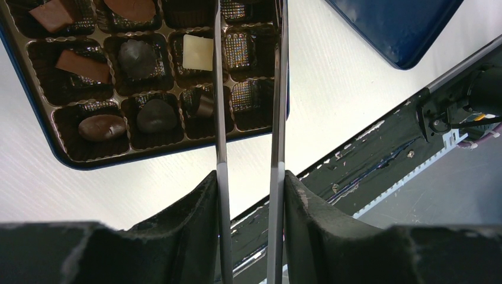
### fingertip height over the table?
13.1 centimeters

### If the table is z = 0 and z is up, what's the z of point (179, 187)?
0.0 centimeters

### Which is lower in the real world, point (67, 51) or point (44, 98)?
point (67, 51)

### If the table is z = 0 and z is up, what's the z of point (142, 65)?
2.4 centimeters

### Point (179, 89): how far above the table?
5.2 centimeters

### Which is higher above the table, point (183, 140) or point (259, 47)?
point (183, 140)

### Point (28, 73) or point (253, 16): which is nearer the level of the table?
point (253, 16)

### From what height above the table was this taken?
25.7 centimeters

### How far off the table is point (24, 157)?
0.0 centimeters

